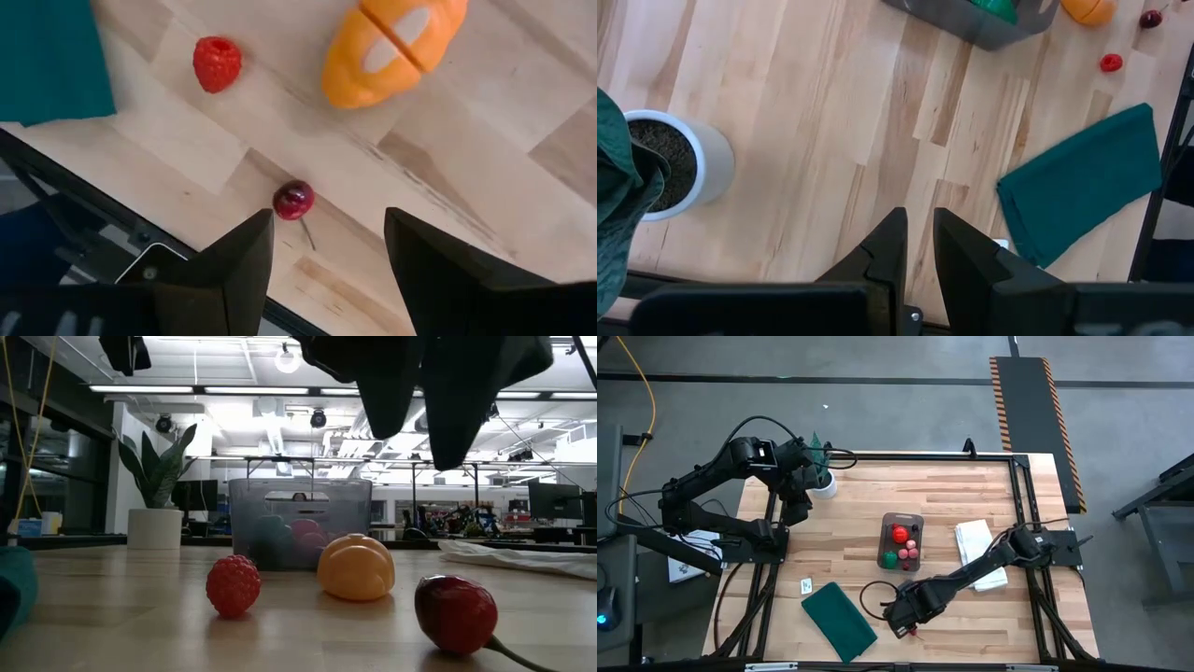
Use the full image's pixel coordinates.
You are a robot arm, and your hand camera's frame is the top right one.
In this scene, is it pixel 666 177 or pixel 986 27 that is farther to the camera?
pixel 986 27

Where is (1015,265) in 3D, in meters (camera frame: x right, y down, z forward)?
(0.025, 0.020, 0.065)

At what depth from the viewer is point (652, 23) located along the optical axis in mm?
314

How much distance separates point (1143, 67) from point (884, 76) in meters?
0.365

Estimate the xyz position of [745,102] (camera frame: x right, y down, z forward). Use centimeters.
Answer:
(-16.8, -7.6, 33.3)

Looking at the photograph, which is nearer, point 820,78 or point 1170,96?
point 820,78

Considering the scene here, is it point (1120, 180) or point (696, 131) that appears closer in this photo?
point (696, 131)

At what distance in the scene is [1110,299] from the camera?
0.116ft

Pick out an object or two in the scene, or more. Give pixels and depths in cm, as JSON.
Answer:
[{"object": "white plant pot", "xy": [685, 168], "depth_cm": 26.0}]

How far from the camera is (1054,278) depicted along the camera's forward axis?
6.1 cm

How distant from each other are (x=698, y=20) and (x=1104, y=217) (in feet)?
1.805

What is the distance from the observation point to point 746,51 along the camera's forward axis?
0.331 meters

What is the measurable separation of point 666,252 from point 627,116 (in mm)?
160

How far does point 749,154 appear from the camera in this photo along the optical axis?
13.26 inches

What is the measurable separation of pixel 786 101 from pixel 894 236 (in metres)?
0.304

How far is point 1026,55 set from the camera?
38.7 centimetres

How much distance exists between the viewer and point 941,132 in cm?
37.3

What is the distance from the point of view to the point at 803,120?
1.131ft
